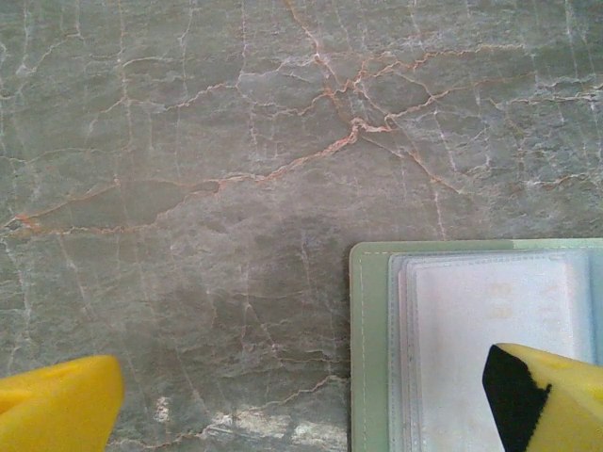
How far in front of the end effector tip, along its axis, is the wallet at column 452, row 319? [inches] 1.1
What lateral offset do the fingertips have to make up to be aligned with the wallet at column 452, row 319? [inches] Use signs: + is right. +2.0
